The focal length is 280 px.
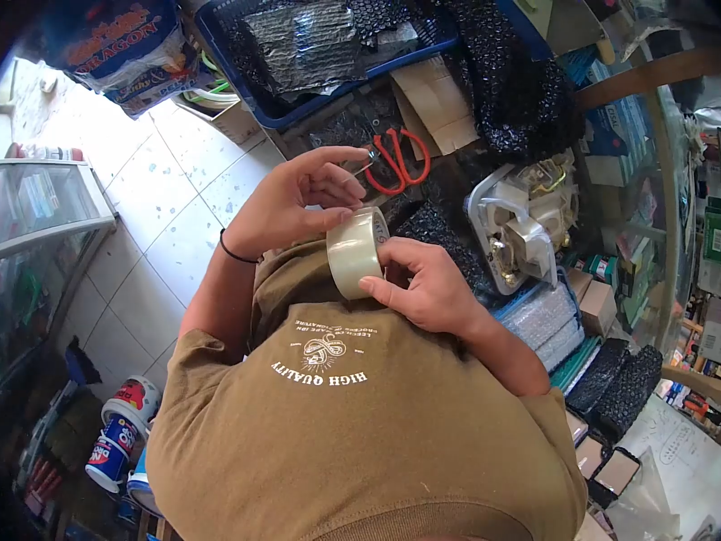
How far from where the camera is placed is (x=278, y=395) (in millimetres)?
152

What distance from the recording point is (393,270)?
279mm

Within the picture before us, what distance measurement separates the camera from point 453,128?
1.238 feet

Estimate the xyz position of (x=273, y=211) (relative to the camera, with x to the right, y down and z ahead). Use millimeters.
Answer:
(-75, -50, 225)

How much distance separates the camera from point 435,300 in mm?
231

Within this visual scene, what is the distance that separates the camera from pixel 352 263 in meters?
0.26

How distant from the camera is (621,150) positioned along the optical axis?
31.4 cm

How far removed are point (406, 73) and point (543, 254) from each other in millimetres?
384

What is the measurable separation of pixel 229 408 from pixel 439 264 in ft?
0.65

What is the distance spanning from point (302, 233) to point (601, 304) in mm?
617

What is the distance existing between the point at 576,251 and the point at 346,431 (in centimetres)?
72.4

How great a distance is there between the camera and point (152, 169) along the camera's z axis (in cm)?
93.6

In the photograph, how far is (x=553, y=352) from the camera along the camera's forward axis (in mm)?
472

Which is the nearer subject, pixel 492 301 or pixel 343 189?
pixel 343 189

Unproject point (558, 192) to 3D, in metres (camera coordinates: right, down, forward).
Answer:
(0.361, -0.148, 0.400)

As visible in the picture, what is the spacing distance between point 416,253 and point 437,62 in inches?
14.08

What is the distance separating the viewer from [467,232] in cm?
49.7

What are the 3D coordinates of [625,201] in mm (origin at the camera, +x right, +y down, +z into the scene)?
(654, -179, 432)

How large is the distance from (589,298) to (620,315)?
33.1 cm
